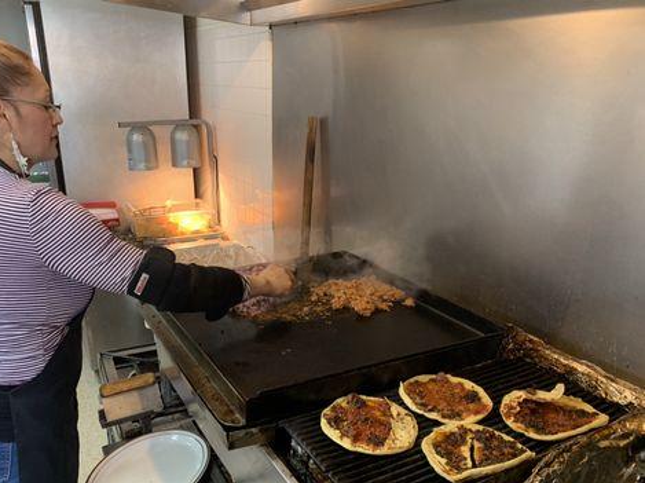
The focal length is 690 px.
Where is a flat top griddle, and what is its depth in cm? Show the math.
Position in the image: (330, 346)
Opposite edges: (187, 373), (498, 326)
Size in pixels = √((498 - 187)² + (373 - 326)²) = 315 px
Real size ≈ 59.1 cm
Distance from the camera = focal length · real size / size in pixels = 690 · 59.1 / 315 = 129.5 cm
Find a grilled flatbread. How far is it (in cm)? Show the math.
Position in the image: (471, 452)
Opposite edges: (421, 449), (534, 454)
Size in pixels = √((534 - 421)² + (454 - 449)²) = 113 px
Real size ≈ 17.0 cm
Distance from the camera = focal length · real size / size in pixels = 690 · 17.0 / 113 = 103.8 cm
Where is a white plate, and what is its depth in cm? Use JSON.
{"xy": [146, 475], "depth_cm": 147.3}
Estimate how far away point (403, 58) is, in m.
1.522
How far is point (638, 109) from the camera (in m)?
1.094
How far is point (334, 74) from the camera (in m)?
1.772
